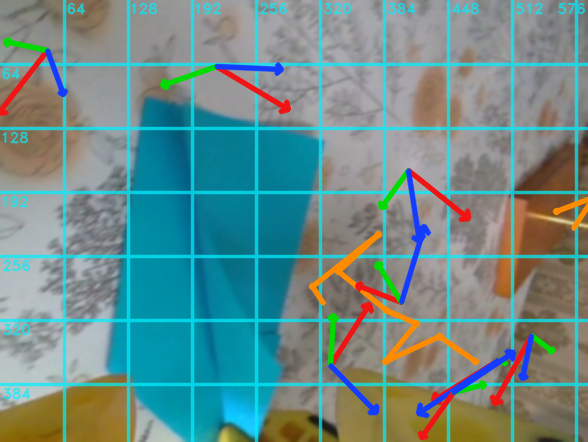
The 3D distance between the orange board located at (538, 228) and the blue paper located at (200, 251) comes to 0.48 meters.
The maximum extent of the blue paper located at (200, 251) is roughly 0.14 meters.
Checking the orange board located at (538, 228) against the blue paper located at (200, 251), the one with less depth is the blue paper.
